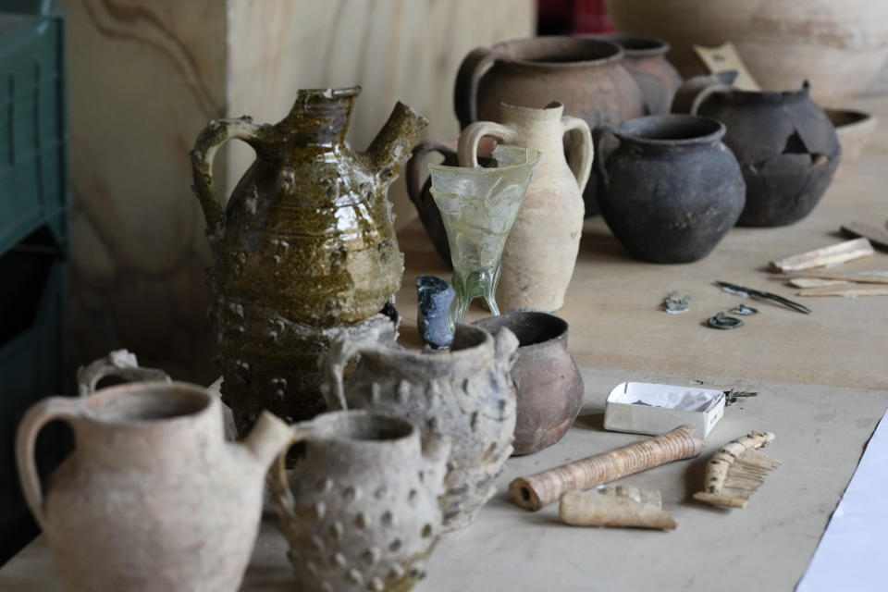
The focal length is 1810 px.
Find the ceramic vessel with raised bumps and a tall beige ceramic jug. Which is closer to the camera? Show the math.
Ceramic vessel with raised bumps: at (441, 404), depth ~ 115.0 cm
Tall beige ceramic jug: at (543, 203), depth ~ 156.7 cm
Depths: 115.0 < 156.7
Closer to the camera: ceramic vessel with raised bumps
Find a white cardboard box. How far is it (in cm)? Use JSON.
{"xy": [661, 408], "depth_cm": 134.0}
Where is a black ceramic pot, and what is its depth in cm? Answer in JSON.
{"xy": [770, 147], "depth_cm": 185.3}
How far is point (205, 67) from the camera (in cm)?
171.2
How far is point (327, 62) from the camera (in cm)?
191.7
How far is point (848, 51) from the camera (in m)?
2.278
